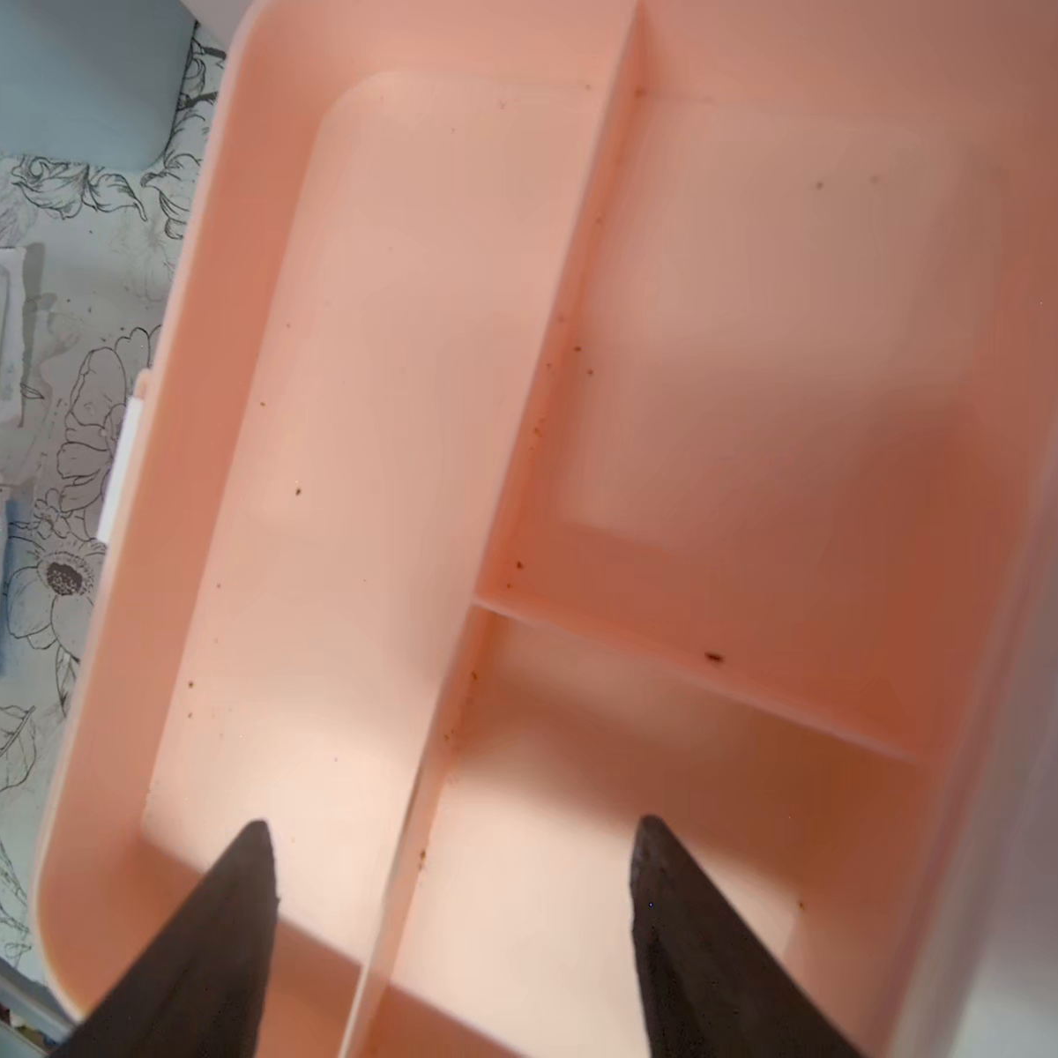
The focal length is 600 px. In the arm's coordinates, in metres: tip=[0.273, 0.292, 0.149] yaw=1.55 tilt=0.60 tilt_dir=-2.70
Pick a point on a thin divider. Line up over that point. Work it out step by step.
Thin divider: pixel (626, 75)
Spot straight below the gripper: (499, 781)
Offset right in the image: about 0.028 m
Offset up in the image: about 0.126 m
Image right, in the arm's axes = (cos(yaw), sin(yaw)) = (cos(1.55), sin(1.55)) = (0.021, 1.000)
Image up, in the arm's axes = (-sin(yaw), cos(yaw)) = (-1.000, 0.021)
Move = offset right * image right + offset up * image up = 0.028 * (0.021, 1.000) + 0.126 * (-1.000, 0.021) = (-0.125, 0.031) m
Target = tip + move = (0.273, 0.292) + (-0.125, 0.031) = (0.148, 0.323) m
Distance to move = sqrt((-0.125)^2 + 0.031^2) = 0.129 m
Lined up already (within 0.02 m)? 0.129 >= 0.02, so no
